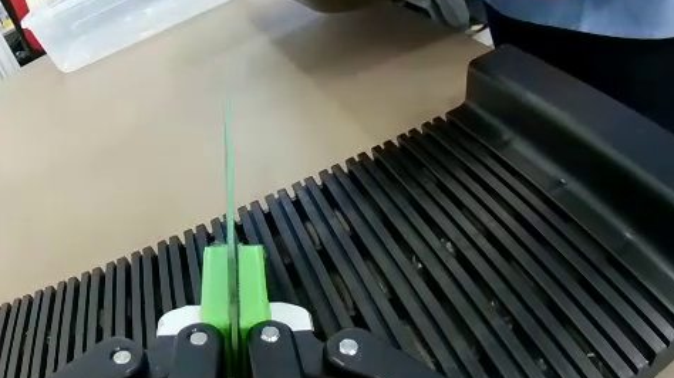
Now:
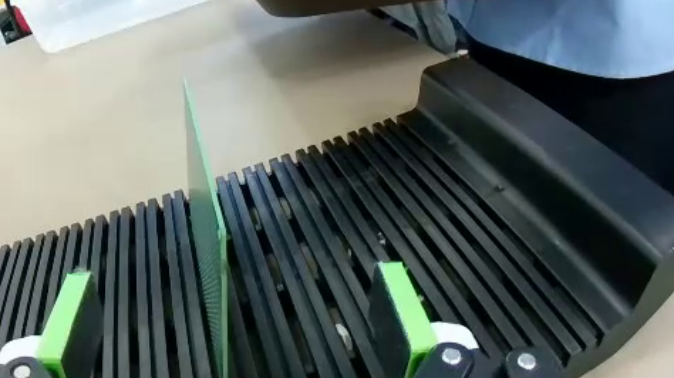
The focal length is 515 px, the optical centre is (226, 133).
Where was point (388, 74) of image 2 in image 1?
[424, 66]
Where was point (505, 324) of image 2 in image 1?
[586, 325]
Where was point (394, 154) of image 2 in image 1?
[449, 154]
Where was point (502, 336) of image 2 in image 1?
[584, 337]
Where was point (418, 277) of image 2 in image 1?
[492, 283]
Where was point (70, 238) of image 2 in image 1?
[118, 273]
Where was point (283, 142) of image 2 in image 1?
[331, 149]
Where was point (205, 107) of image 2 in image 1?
[238, 117]
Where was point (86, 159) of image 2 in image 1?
[120, 183]
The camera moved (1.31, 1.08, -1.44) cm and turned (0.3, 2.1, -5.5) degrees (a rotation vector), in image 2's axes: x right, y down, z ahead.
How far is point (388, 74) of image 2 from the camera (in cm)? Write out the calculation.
Same point in image 1: (424, 66)
Lens distortion: too large to triangulate
Depth by eye ≈ 38.6 cm
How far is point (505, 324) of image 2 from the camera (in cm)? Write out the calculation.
Same point in image 1: (586, 325)
Lens distortion: too large to triangulate
Depth by eye ≈ 15.4 cm
